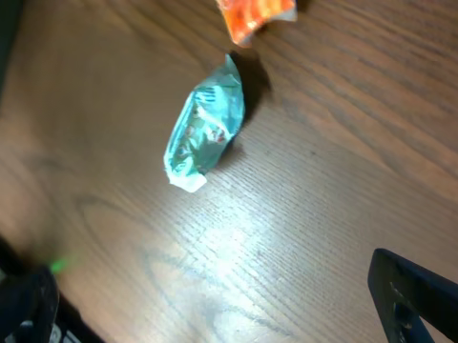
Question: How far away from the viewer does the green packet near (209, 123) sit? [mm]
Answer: From the viewpoint of this photo, the green packet near (209, 123) is 261 millimetres away.

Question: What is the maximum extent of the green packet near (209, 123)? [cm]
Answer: The physical length of the green packet near (209, 123) comes to roughly 10.7 centimetres.

